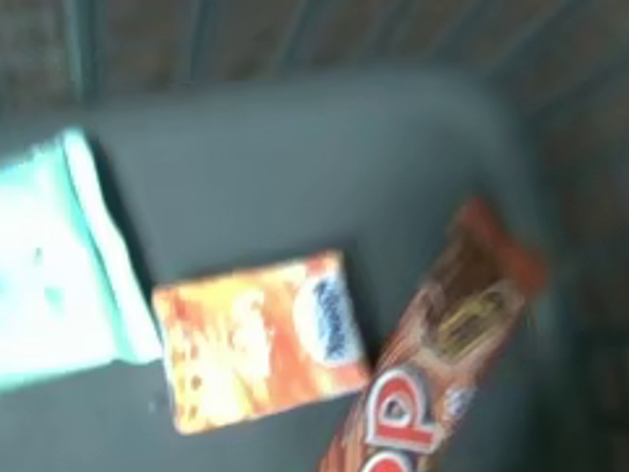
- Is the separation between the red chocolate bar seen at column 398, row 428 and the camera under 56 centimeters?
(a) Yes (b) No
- (a) Yes
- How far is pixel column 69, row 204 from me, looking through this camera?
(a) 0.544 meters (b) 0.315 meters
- (b) 0.315 meters
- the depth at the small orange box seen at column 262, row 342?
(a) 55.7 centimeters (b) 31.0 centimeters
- (b) 31.0 centimeters
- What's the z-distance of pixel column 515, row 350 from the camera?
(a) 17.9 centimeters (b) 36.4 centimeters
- (b) 36.4 centimeters
